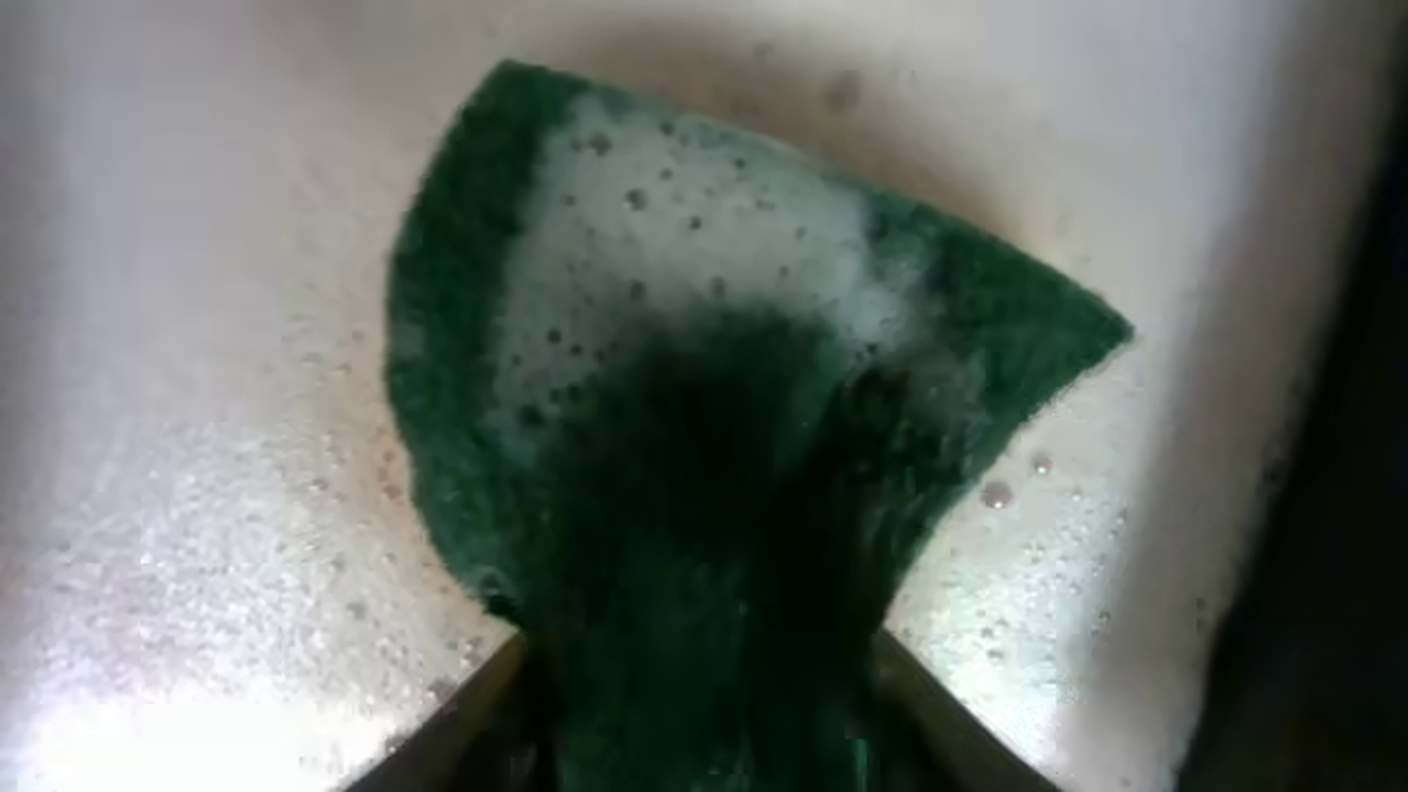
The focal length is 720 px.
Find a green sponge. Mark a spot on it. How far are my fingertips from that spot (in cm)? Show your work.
Where the fingertips would meet: at (699, 650), depth ≈ 9.5 cm
Green sponge: at (705, 375), depth ≈ 8.3 cm
Ahead = object depth − fingertip depth = 8.3 − 9.5 = -1.2 cm
Right of the fingertips ≈ 0.1 cm
Down from the fingertips ≈ -3.6 cm
Total distance = √(ahead² + right² + down²) = √((-1.2)² + 0.1² + (-3.6)²) = 3.8 cm
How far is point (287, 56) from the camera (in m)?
0.081
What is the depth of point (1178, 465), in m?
0.104
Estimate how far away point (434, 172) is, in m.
0.082
